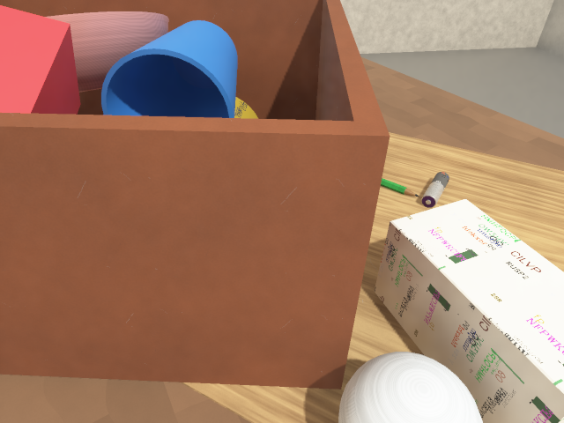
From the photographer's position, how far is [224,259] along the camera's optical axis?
0.176 m

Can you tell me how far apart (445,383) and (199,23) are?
0.953 feet

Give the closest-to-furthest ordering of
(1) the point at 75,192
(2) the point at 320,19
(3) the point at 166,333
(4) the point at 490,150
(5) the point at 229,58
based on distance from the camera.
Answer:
1. (1) the point at 75,192
2. (3) the point at 166,333
3. (5) the point at 229,58
4. (2) the point at 320,19
5. (4) the point at 490,150

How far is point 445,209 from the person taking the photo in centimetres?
26.6

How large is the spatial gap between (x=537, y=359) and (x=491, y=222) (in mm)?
99

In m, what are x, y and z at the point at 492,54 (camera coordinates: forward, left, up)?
(3.679, -1.952, 1.461)

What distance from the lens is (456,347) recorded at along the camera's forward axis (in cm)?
22.5

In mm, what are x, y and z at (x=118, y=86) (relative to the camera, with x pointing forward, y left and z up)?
(254, 105, 80)

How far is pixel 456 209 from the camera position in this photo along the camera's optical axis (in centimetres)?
26.6

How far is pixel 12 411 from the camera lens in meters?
0.231

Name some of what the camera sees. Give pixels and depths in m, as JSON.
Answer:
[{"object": "battery", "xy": [435, 189], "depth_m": 0.383}]

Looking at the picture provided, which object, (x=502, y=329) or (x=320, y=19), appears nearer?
(x=502, y=329)

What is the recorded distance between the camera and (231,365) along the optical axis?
0.751 feet

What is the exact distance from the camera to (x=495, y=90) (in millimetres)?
2973

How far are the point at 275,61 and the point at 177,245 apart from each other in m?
0.290

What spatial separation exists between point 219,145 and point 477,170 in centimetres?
38.1

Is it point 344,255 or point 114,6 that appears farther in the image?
point 114,6

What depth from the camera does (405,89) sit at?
63.0cm
